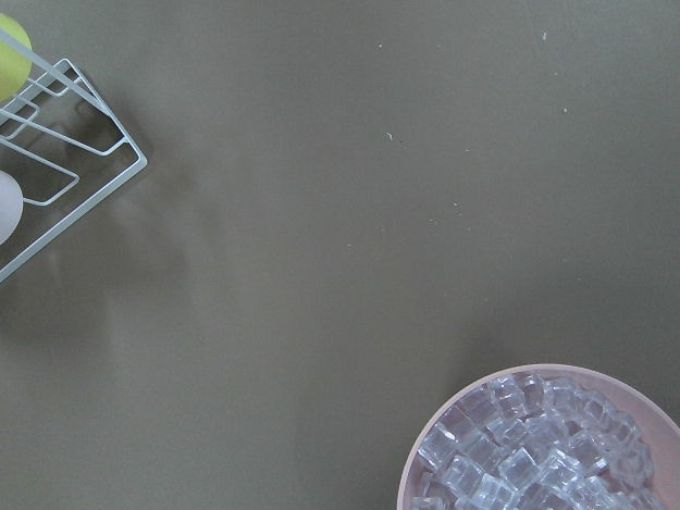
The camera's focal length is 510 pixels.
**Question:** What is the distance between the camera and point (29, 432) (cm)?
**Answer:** Roughly 45.0 cm

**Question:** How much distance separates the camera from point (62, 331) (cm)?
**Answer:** Roughly 45.8 cm

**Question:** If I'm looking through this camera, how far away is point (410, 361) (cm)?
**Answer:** Roughly 43.0 cm

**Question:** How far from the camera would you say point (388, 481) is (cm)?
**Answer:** Roughly 42.1 cm

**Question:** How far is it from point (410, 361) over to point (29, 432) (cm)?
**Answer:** Roughly 34.5 cm

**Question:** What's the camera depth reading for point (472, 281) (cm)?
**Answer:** Roughly 43.4 cm

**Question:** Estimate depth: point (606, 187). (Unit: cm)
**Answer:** Roughly 43.3 cm

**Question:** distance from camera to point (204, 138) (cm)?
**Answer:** Roughly 46.9 cm

